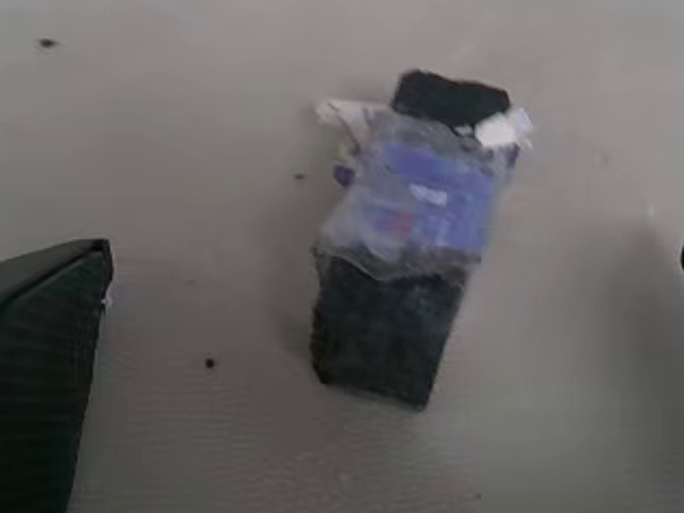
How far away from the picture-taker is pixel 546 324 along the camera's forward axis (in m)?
0.11

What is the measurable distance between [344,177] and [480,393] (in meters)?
0.03

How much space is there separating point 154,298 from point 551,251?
51 mm

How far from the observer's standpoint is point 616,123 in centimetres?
12.5

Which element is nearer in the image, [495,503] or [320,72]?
[495,503]

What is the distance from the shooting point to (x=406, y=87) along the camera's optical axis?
0.10m

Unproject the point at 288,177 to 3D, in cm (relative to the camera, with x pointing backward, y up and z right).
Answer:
(-11.6, 1.1, -0.7)

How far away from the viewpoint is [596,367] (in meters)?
0.10

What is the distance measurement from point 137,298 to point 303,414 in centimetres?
2.5

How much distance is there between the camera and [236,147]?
4.66 inches

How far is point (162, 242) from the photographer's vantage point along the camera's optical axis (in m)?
0.11

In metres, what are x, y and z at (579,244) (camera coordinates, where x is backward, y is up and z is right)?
(-0.113, 0.002, 0.031)

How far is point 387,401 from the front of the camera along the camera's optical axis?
0.325 feet

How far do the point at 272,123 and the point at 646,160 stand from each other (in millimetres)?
53

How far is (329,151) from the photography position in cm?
11.9

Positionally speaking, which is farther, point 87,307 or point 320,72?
point 320,72

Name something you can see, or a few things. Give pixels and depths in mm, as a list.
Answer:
- short dark marker stub (402, 231): 90 mm
